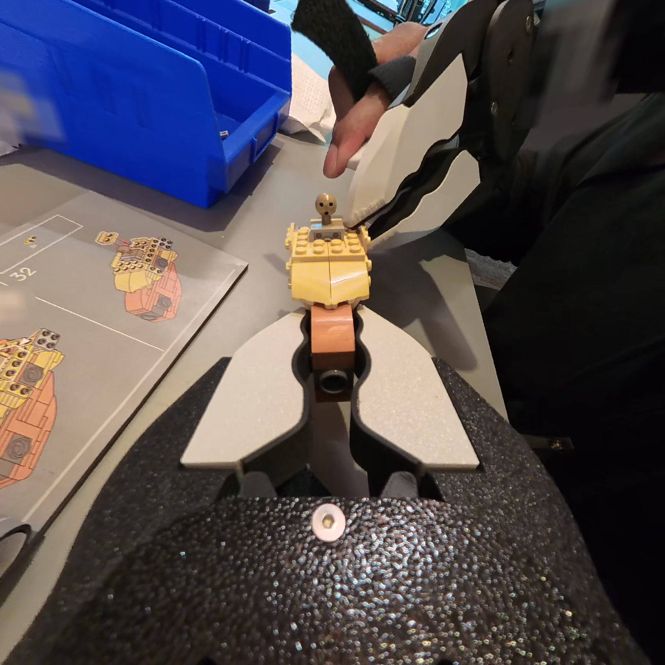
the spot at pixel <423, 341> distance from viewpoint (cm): 24
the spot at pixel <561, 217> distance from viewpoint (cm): 26
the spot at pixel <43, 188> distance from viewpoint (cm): 20
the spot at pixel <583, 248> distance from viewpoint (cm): 23
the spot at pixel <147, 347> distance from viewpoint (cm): 16
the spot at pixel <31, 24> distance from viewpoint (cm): 16
